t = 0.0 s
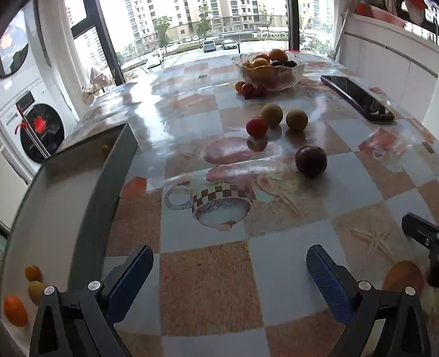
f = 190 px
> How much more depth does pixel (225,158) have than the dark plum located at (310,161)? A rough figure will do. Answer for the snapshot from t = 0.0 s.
4 cm.
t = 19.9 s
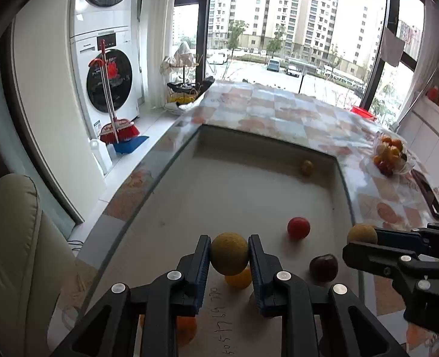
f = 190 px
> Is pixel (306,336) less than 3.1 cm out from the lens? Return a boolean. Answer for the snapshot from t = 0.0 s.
False
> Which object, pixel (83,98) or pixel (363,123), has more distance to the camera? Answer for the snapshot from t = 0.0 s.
Pixel (83,98).
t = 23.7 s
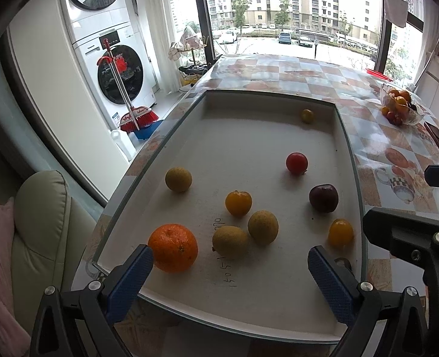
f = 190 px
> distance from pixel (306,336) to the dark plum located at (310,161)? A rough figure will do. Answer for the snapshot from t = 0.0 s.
13 cm.
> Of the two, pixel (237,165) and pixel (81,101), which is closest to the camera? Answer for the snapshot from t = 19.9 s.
Pixel (237,165).
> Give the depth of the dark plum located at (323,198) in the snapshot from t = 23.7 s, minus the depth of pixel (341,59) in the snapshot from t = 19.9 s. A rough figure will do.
-151 cm.
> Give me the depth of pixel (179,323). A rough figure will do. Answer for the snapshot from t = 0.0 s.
9 cm.
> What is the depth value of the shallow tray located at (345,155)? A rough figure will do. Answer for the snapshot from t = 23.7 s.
17 cm.
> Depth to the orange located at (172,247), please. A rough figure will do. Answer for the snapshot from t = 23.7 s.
12 cm.
